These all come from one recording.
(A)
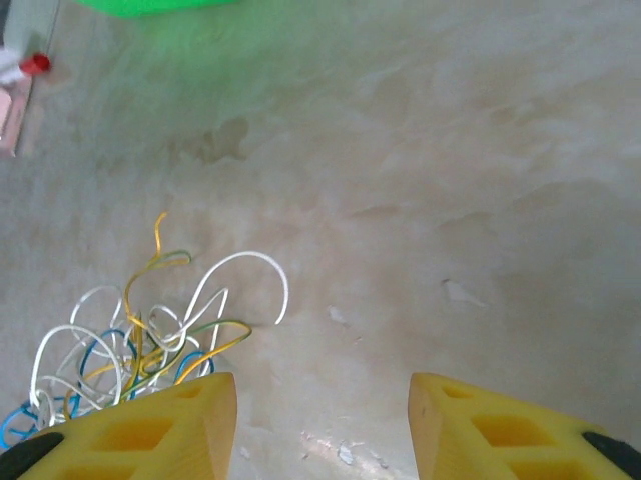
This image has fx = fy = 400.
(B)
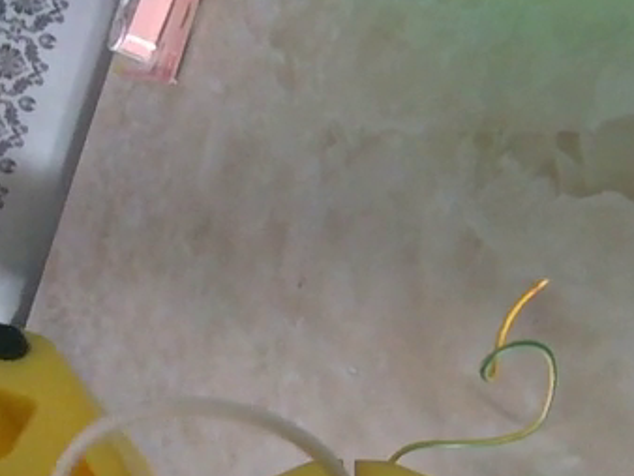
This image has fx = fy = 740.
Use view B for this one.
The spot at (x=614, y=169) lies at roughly 214 mm from the camera.
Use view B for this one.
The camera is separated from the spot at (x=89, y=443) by 96 mm.
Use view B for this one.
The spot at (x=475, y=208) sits 256 mm from the camera.
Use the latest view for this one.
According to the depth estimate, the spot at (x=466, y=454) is 236 mm from the camera.
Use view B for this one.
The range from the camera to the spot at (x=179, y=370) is 408 mm.
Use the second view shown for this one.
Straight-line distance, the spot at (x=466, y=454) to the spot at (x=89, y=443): 165 mm.
